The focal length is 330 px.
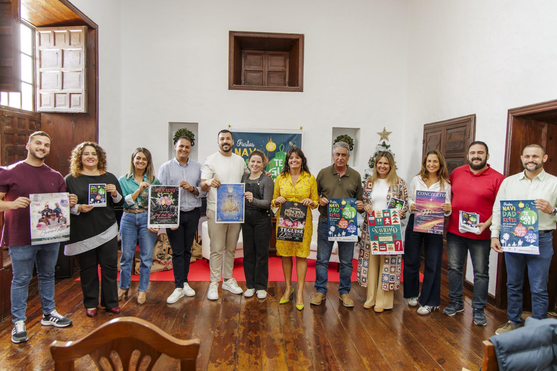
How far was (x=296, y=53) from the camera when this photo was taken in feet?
19.8

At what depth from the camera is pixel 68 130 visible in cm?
469

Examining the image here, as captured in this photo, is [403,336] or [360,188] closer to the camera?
[403,336]

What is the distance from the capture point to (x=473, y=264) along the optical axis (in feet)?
10.7

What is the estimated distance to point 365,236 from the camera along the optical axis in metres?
3.45

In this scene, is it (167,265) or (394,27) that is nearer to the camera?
(167,265)

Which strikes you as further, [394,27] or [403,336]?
[394,27]

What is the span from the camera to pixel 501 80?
12.1 ft

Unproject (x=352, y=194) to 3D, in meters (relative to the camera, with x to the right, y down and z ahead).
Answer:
(0.76, 0.09, 3.42)

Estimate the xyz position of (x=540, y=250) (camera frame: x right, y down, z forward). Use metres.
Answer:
(2.24, 0.56, 2.85)

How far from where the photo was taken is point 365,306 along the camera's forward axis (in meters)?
3.50

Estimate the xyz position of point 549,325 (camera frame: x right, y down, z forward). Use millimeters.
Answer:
(896, 463, 1100)

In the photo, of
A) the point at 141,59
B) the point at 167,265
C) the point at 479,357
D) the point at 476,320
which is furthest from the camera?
the point at 141,59

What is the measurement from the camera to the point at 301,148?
5.97 metres

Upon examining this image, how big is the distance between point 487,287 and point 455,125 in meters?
2.26

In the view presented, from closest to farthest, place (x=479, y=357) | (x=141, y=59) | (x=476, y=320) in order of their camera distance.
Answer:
(x=479, y=357)
(x=476, y=320)
(x=141, y=59)

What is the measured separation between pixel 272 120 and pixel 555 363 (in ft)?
17.3

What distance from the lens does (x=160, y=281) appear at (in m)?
4.23

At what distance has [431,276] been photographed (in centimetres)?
337

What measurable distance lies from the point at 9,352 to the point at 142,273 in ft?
3.88

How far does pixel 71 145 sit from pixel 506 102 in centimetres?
551

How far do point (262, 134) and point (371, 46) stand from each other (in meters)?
2.54

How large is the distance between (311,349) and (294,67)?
4.91 metres
